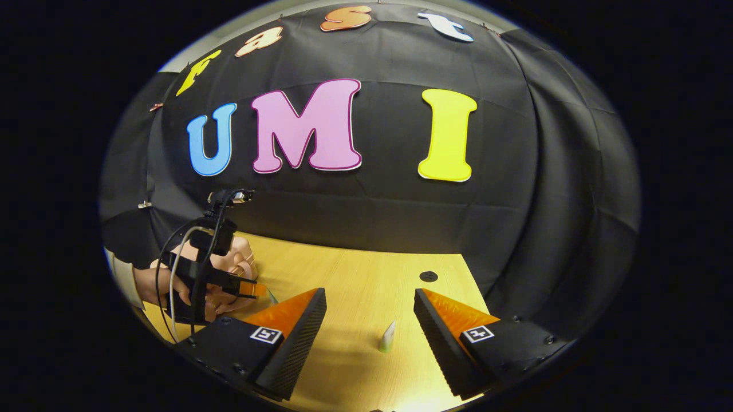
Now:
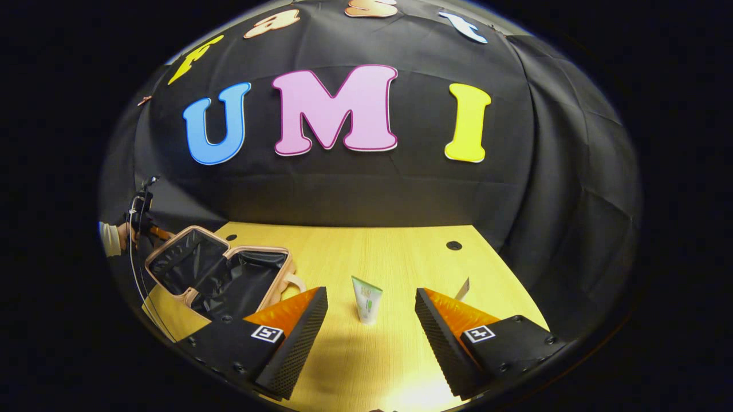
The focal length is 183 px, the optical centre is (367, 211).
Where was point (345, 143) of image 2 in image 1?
[310, 163]
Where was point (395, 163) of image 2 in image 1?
[361, 183]
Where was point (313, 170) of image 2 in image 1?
[285, 187]
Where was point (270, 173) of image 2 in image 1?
[251, 187]
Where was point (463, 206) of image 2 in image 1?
[448, 233]
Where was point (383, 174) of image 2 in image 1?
[350, 194]
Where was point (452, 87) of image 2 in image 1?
[426, 94]
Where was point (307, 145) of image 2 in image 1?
[278, 163]
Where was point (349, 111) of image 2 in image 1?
[313, 129]
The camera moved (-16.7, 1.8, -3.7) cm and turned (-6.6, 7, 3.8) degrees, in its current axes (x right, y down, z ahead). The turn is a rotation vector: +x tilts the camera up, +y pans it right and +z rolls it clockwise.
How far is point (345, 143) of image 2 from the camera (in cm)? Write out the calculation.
Same point in image 1: (310, 163)
Lens distortion: too large to triangulate
Estimated depth ≈ 48.0 cm
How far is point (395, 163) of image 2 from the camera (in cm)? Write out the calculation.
Same point in image 1: (361, 183)
Lens distortion: too large to triangulate
Estimated depth ≈ 52.2 cm
